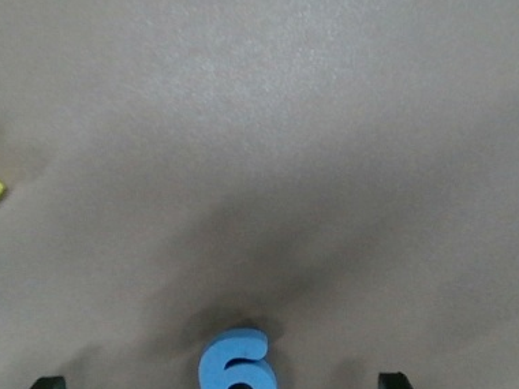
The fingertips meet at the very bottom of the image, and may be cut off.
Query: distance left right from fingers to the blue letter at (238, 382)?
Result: 5 millimeters right
